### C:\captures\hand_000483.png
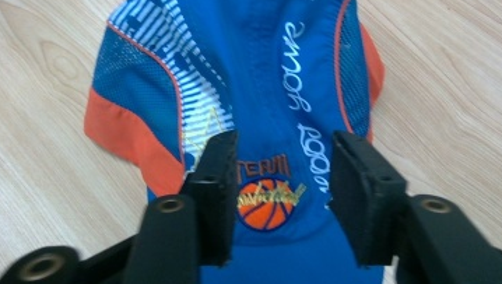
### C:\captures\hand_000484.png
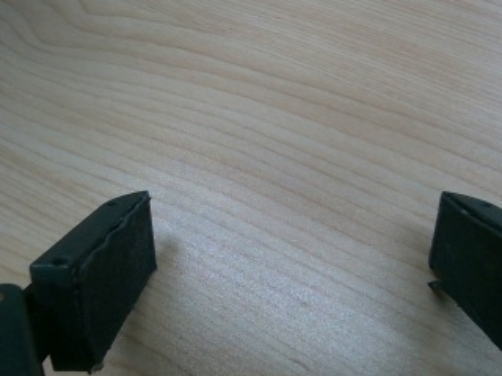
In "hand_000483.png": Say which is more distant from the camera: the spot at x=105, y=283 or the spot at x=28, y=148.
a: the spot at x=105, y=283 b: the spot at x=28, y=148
b
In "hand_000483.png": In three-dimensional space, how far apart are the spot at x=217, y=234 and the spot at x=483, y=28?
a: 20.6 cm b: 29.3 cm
b
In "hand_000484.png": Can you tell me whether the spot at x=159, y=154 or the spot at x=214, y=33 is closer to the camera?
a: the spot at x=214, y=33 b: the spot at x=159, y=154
b
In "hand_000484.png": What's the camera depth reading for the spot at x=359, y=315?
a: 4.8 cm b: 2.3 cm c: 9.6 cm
c
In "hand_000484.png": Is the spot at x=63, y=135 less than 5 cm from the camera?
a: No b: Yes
a
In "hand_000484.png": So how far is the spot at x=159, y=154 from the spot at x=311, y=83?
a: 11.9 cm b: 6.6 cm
b
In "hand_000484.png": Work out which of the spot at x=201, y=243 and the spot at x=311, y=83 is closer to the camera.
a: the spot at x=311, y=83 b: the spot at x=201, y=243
b
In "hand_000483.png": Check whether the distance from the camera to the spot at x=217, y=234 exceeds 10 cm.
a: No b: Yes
a
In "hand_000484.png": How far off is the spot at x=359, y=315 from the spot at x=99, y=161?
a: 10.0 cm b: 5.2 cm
a
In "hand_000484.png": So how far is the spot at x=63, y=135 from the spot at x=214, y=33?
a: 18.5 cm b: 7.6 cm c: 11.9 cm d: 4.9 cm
b
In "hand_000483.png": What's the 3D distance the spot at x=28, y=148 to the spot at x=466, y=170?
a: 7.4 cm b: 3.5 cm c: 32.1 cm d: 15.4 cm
c
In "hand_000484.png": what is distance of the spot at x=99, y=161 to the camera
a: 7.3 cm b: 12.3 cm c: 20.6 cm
b
